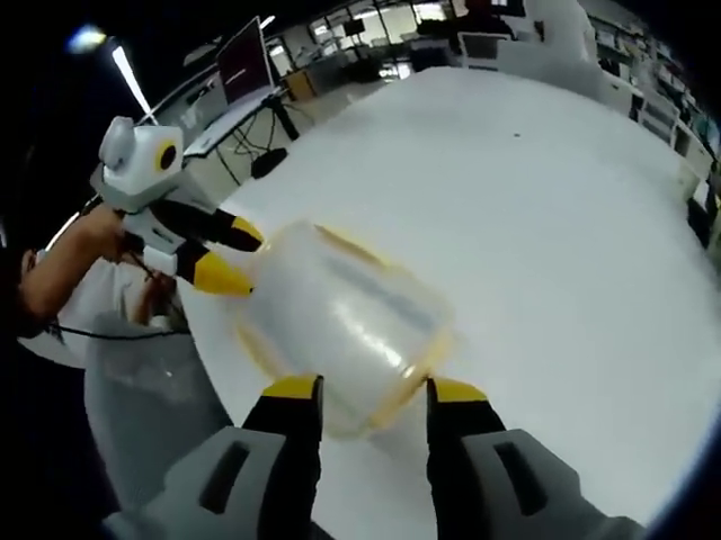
Say whether the spot at column 555, row 279 is located less than 11 in from the camera that shot this. Return a boolean.
True
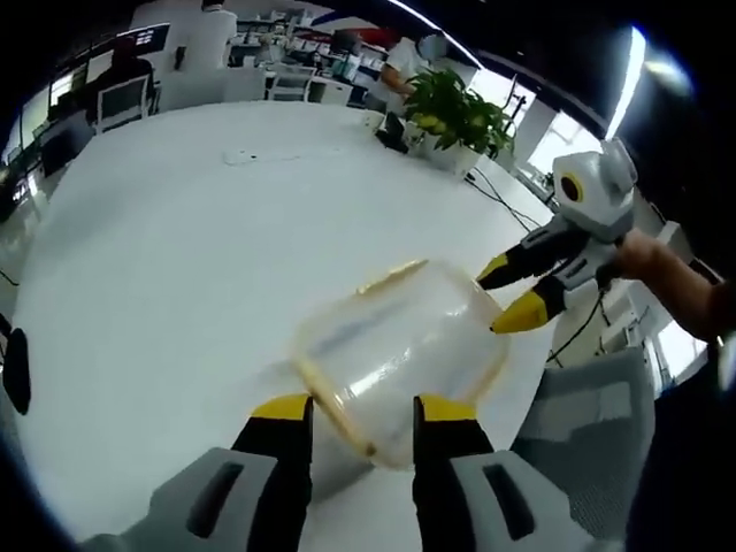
Say whether the spot at column 276, row 294 is located less than 20 in from the camera that shot this. Return a boolean.
True
